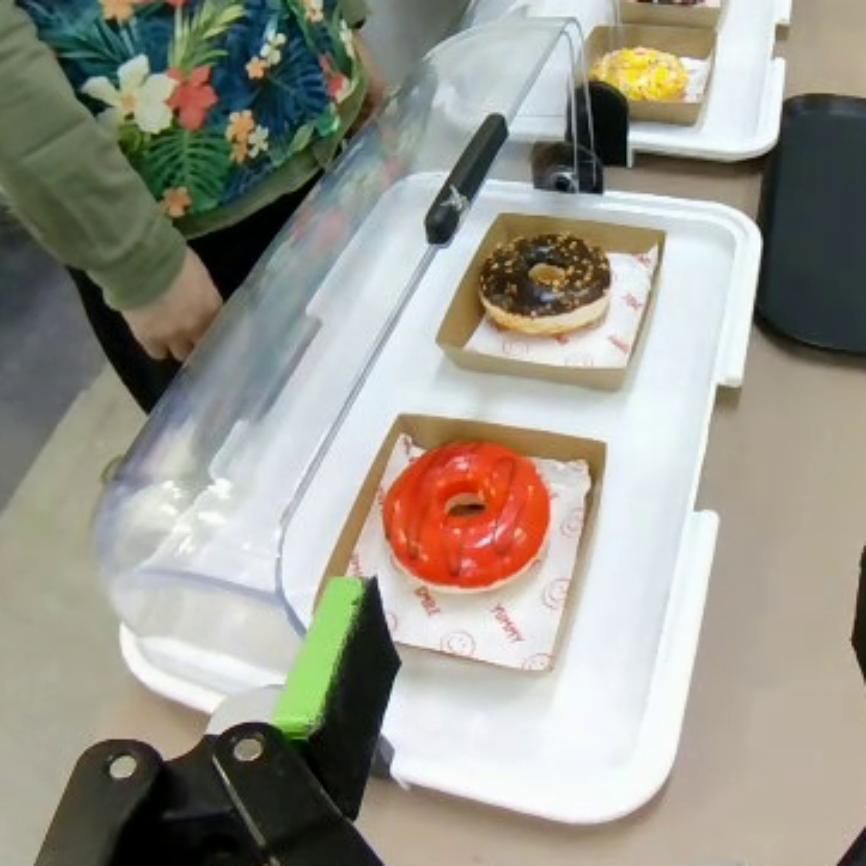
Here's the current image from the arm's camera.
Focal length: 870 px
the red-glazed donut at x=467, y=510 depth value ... 47.0 cm
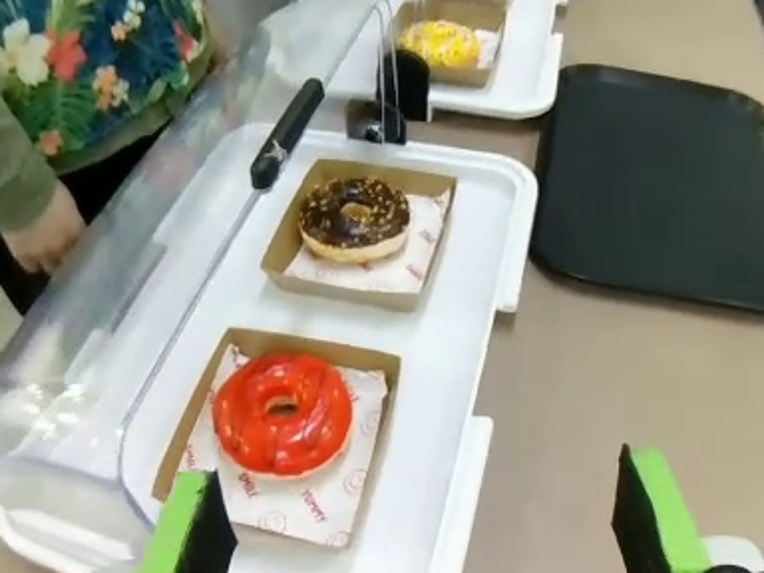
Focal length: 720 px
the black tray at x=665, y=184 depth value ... 65.5 cm
